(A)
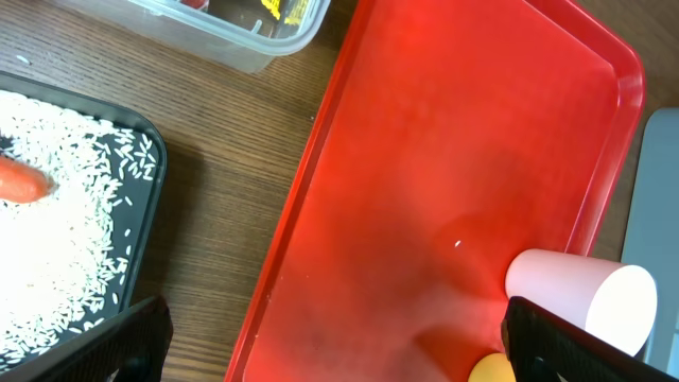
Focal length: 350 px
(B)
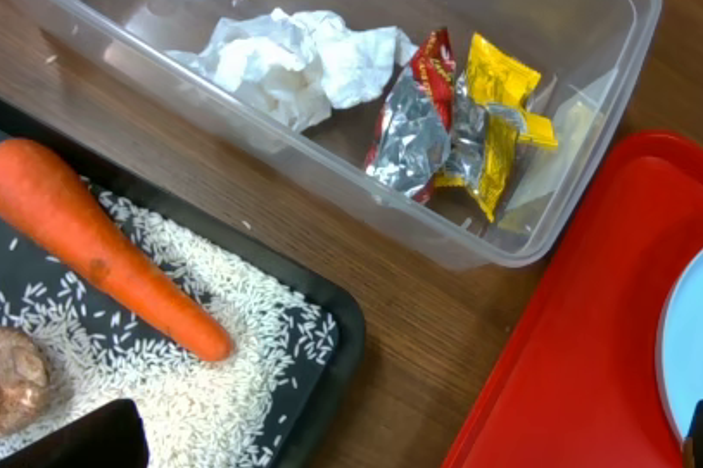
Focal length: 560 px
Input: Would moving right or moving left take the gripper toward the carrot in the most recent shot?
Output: left
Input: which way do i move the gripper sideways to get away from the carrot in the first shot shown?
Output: right
